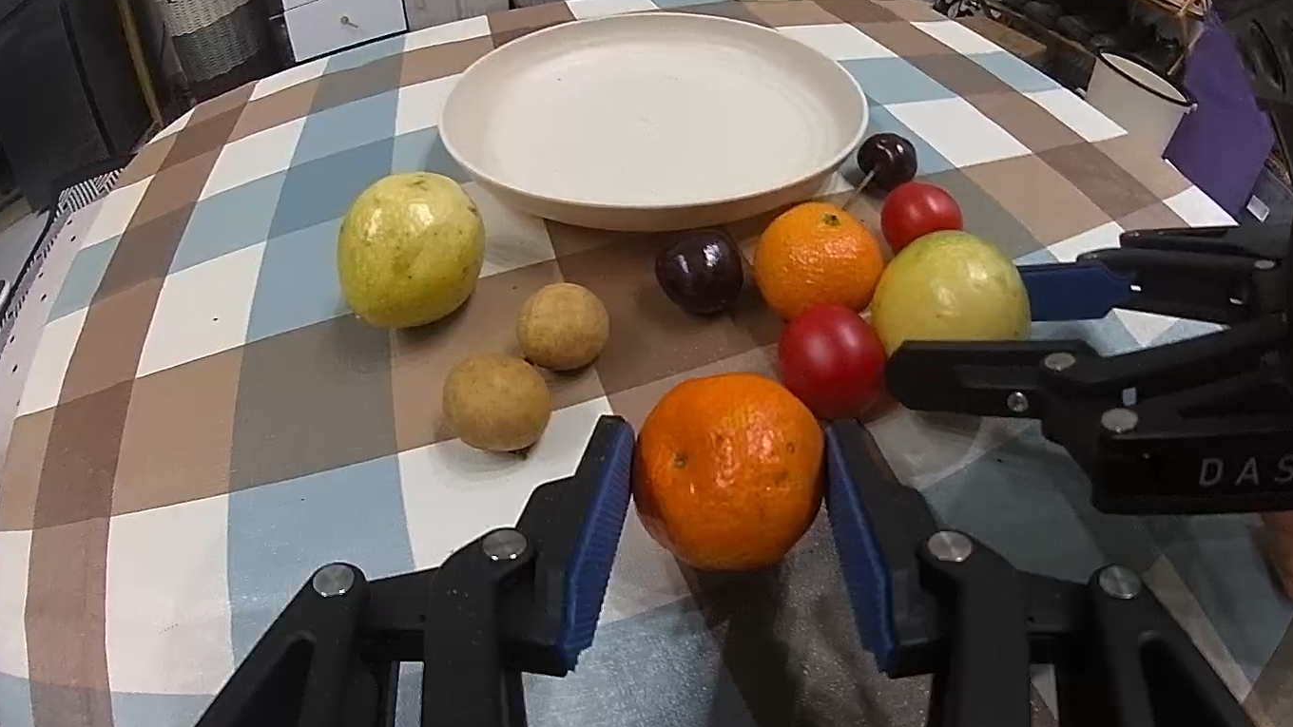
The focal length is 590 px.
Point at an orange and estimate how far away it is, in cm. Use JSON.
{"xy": [729, 449], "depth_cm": 10.5}
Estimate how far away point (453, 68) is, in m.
0.330
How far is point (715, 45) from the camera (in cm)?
32.8
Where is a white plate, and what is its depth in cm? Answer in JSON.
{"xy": [634, 123], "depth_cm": 27.6}
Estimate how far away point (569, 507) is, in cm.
8.8
